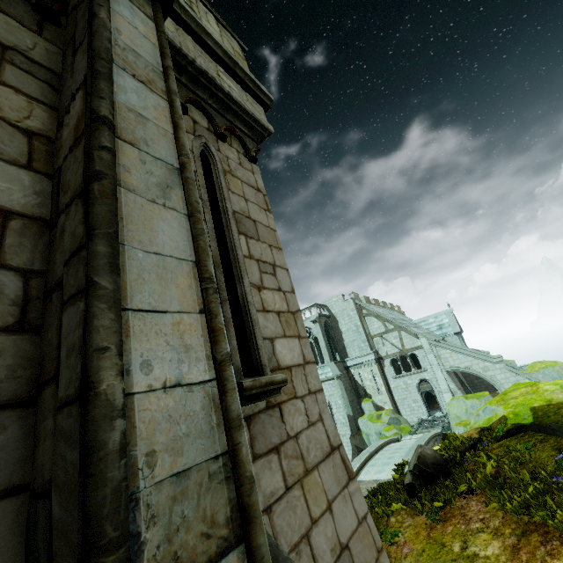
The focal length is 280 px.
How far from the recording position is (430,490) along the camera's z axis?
868cm

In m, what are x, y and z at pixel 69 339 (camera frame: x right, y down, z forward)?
(-0.76, 0.21, 1.00)

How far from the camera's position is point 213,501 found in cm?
106

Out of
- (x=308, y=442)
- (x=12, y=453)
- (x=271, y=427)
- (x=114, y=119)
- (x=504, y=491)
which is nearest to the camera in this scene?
(x=12, y=453)

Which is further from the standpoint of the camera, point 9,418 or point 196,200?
point 196,200

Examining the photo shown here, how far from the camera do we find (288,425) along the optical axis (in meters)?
2.20

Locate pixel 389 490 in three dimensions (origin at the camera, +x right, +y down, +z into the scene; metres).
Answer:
(3.75, 7.27, 9.79)

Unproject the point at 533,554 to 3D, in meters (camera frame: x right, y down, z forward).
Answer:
(5.09, 5.51, 5.68)

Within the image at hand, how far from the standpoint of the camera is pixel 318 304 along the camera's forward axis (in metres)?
32.1

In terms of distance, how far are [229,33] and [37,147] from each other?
14.5ft

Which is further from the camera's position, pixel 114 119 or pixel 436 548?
pixel 436 548

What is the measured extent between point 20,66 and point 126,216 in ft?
4.54

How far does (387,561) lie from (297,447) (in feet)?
4.16

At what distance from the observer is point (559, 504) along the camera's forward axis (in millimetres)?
6059

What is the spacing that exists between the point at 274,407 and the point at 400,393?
3037cm

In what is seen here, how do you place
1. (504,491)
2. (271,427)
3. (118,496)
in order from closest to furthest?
(118,496) < (271,427) < (504,491)

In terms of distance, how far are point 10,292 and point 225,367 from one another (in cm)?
98

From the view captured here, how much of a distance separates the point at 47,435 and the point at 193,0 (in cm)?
528

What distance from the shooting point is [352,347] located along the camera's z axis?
31.2m

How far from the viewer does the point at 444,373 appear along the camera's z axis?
26062 mm

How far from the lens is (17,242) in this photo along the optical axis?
1316mm

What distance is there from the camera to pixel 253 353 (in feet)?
7.47
